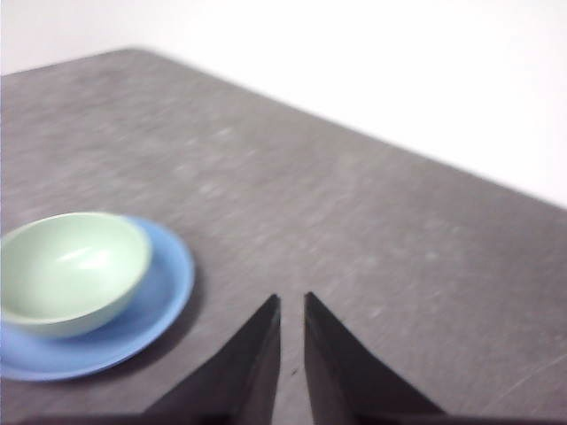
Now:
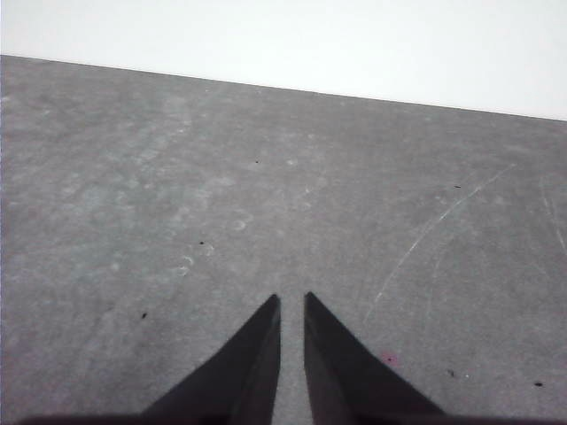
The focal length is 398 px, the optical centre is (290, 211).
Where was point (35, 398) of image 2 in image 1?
hidden
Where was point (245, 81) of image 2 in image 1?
[411, 147]
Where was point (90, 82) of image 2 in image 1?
[285, 125]
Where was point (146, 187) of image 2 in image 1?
[310, 251]
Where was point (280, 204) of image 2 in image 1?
[410, 300]
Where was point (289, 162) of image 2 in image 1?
[428, 255]
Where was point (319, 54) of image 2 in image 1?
[490, 143]
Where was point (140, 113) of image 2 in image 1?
[317, 169]
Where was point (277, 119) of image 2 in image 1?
[430, 200]
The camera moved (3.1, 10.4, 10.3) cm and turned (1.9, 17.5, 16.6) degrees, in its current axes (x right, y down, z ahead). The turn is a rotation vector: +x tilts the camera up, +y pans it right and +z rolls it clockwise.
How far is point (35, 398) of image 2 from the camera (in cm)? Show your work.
Same point in image 1: hidden, so can't triangulate
Estimated depth: about 20.9 cm
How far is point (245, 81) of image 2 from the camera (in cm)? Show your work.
Same point in image 1: (411, 147)
Lens distortion: small
Without the rotation = (411, 147) rotated by (-1.9, -17.5, -16.6) degrees = (267, 149)
Parallax in y = 149 - 81 = 68 px
Pixels from centre = 149 - 211 = -62 px
Depth = (focal length * move down - pixels from centre * move ahead) / parallax = (398 * 10.4 - (-62) * 10.3) / 68 = (4139.2 - (-638.6)) / 68 = 4777.8 / 68 = 70.3 cm
